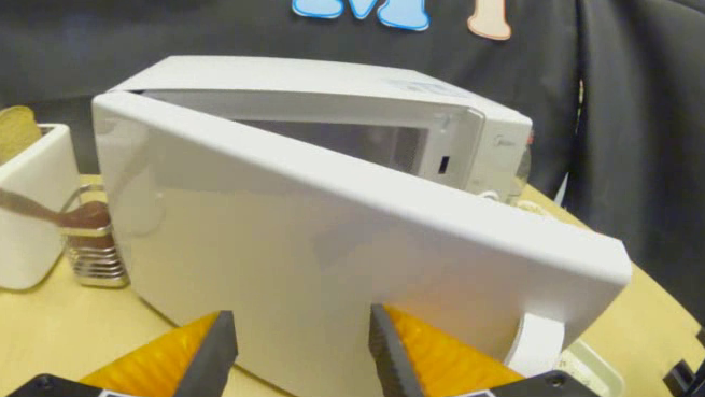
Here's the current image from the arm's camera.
Query: From the camera's point of view, how much farther is the surface at (143, 31) than the surface at (200, 261)? Use a full sentence.
Result: Behind the surface at (200, 261), at a greater camera distance, sits the surface at (143, 31), by 26.7cm.
Query: How far away does the microwave door located at (356, 251) sit from the point where this was shot? Use a full sentence.
Result: The microwave door located at (356, 251) appears at a camera distance of 15.0cm.
Query: Give me the depth of the surface at (320, 295). Tell me briefly.
Result: The depth at the surface at (320, 295) is 17.4cm.
Query: Range to the surface at (151, 325)? Tell me briefly.
Result: The surface at (151, 325) is at a depth of 30.0cm.
